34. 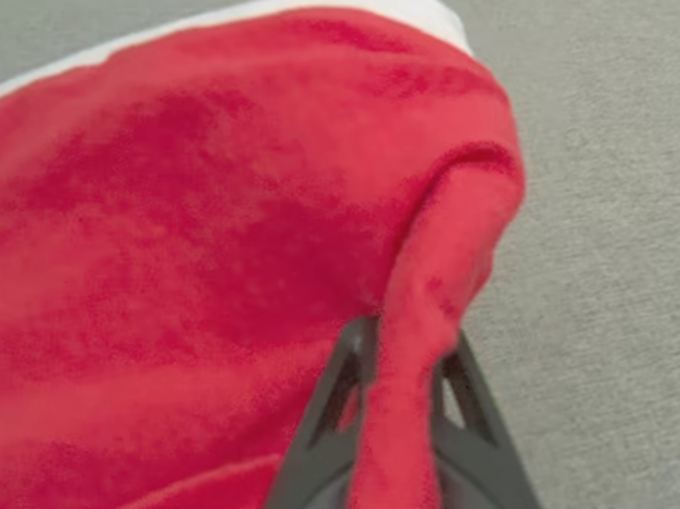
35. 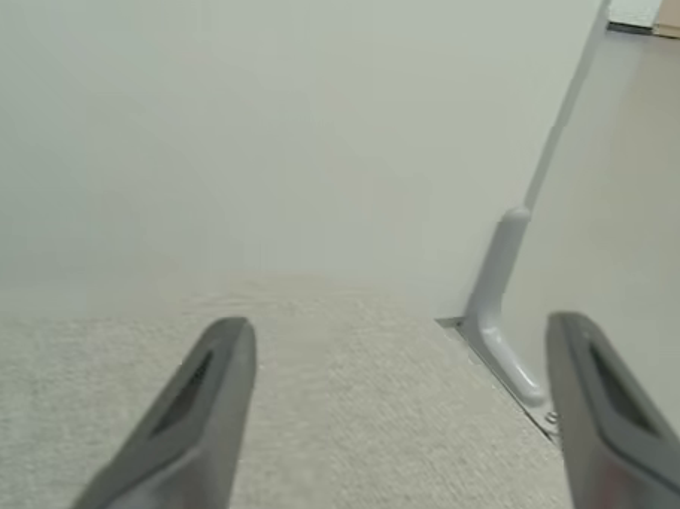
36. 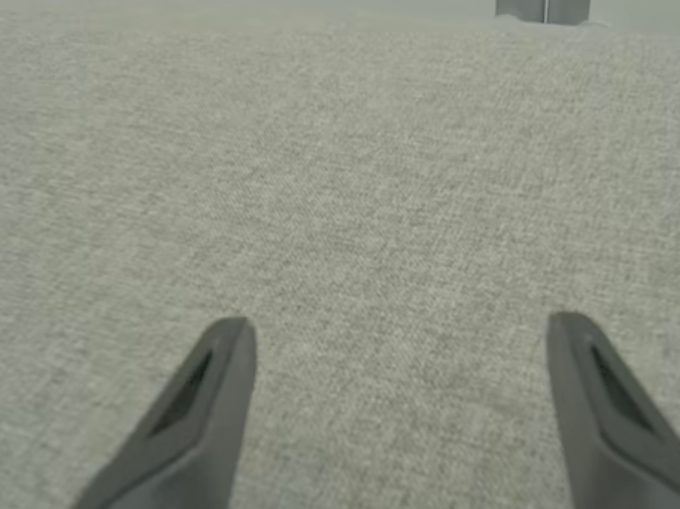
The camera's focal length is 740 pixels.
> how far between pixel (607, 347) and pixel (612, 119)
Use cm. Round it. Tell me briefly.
Best guess: 11 centimeters.
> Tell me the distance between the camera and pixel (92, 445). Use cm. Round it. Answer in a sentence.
The depth is 12 centimeters.
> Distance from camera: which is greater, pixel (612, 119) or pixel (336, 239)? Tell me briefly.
Probably pixel (612, 119).
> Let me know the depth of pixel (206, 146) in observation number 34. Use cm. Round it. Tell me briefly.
Roughly 12 centimeters.
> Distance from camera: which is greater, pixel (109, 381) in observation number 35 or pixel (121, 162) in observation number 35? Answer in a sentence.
I'd go with pixel (121, 162) in observation number 35.
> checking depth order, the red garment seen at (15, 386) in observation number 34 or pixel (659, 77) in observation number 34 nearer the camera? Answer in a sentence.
The closer one is the red garment seen at (15, 386) in observation number 34.
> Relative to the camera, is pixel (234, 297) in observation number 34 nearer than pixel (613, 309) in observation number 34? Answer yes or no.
yes
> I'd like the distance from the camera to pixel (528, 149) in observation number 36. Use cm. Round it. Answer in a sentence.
It's roughly 18 centimeters from the lens.
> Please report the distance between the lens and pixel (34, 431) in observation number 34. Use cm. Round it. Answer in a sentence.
Its depth is about 11 centimeters.
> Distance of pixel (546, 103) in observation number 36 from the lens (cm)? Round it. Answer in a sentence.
Its depth is about 20 centimeters.
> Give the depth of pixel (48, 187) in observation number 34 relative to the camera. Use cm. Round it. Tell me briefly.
About 12 centimeters from the camera.
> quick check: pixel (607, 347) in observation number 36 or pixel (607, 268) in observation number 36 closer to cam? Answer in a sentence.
Pixel (607, 347) in observation number 36 sits closer.
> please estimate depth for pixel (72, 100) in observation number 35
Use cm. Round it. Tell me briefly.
59 centimeters.
